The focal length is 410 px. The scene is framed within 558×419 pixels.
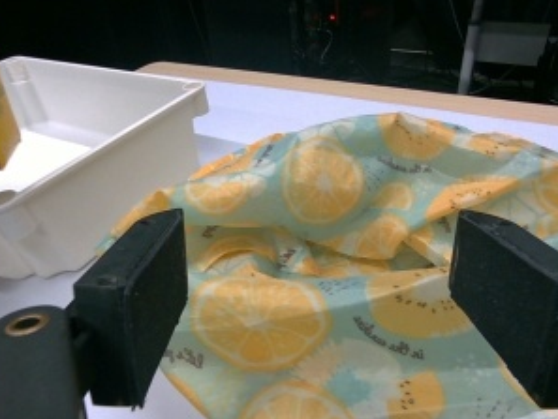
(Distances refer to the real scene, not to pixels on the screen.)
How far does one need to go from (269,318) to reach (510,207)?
0.471 feet

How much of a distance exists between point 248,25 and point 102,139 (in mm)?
1278

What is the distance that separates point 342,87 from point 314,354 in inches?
17.50

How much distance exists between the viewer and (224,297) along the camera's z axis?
0.16m

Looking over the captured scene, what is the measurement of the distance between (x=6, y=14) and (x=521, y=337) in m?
1.54

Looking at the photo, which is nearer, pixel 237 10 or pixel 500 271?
pixel 500 271

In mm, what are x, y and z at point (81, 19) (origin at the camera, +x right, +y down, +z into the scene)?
(-694, -669, 1434)

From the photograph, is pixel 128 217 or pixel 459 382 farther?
pixel 128 217

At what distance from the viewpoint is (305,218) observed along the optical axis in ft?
0.76

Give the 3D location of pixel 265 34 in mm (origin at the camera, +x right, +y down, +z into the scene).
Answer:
(-50, -684, 1593)

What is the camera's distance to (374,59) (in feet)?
5.67

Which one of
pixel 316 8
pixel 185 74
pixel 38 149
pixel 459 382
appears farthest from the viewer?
pixel 316 8

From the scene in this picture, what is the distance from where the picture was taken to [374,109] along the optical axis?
1.494 feet

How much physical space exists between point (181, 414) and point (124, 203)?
0.546ft

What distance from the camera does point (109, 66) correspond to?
158.3 centimetres

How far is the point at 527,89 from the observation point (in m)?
1.75

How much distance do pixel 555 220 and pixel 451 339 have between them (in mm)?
99

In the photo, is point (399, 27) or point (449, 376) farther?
point (399, 27)

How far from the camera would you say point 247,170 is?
22.6cm

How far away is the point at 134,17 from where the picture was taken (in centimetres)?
147.8

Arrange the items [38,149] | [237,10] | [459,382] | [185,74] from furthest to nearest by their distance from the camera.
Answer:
[237,10] → [185,74] → [38,149] → [459,382]

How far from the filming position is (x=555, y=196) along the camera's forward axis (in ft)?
0.67

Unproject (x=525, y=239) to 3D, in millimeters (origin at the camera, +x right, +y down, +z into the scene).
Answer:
(49, 6, 80)
